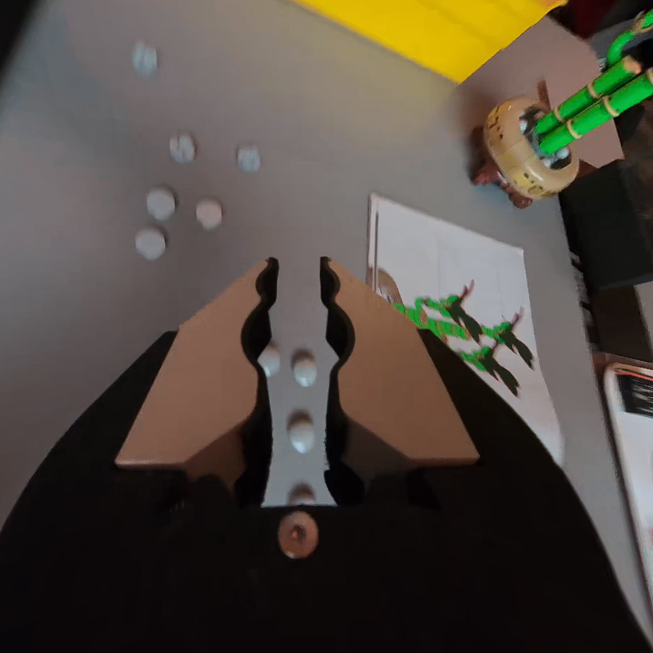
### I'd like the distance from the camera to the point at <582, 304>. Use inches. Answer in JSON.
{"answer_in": 15}

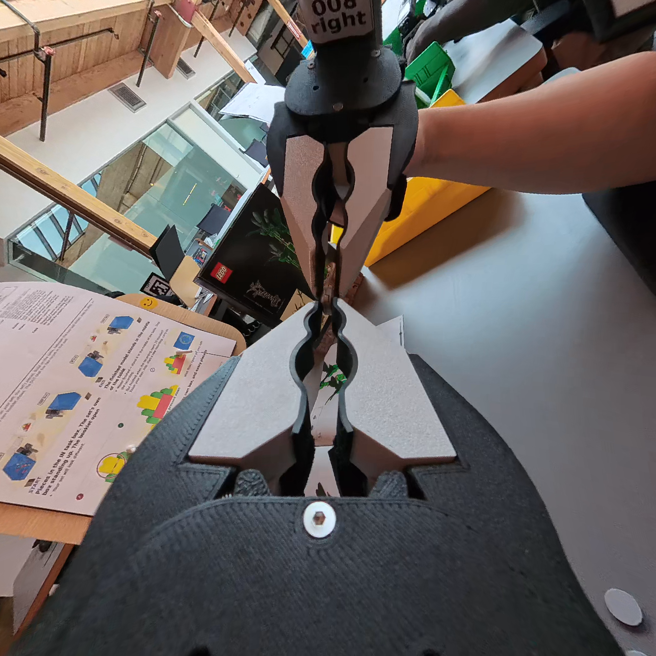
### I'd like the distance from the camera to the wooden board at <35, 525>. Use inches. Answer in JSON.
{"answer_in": 12}

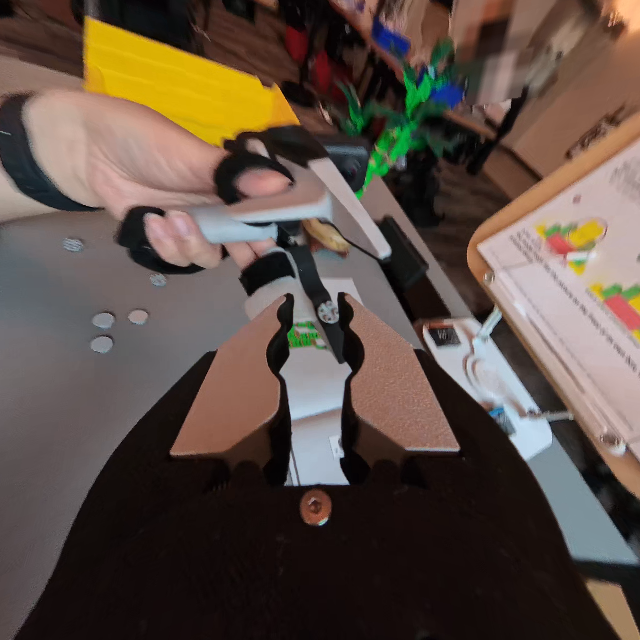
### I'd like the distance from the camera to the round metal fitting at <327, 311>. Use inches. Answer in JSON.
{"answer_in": 8}

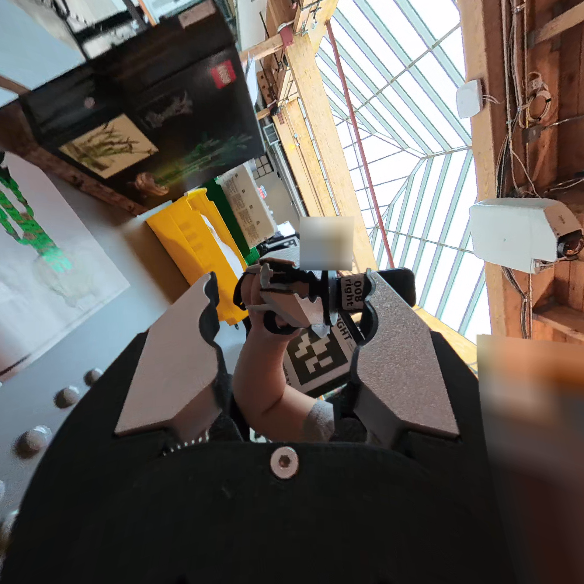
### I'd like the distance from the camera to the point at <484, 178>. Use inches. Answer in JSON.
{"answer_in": 90}

